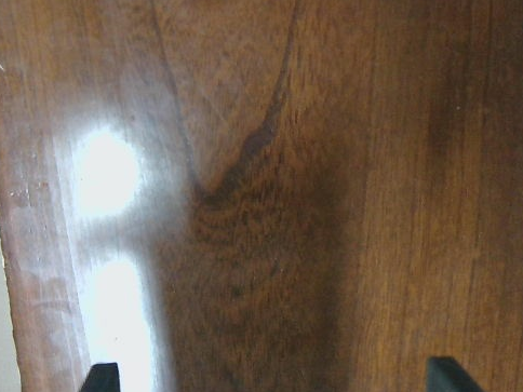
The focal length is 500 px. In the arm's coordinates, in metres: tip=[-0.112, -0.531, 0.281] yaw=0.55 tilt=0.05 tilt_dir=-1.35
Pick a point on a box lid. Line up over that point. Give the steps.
Box lid: pixel (260, 178)
Going straight down, the gripper lands at: (260, 286)
Gap right in the image ~ 0.001 m
Gap up in the image ~ 0.052 m
Image right, in the arm's axes = (cos(yaw), sin(yaw)) = (cos(0.55), sin(0.55)) = (0.853, 0.523)
Image up, in the arm's axes = (-sin(yaw), cos(yaw)) = (-0.523, 0.853)
Move = gap right * image right + gap up * image up = 0.001 * (0.853, 0.523) + 0.052 * (-0.523, 0.853) = (-0.026, 0.045) m
Goal = tip + move = (-0.112, -0.531) + (-0.026, 0.045) = (-0.138, -0.486) m
Length of the move = sqrt((-0.026)**2 + 0.045**2) = 0.052 m
Already lined up (within 0.02 m)? 0.052 >= 0.02, so no
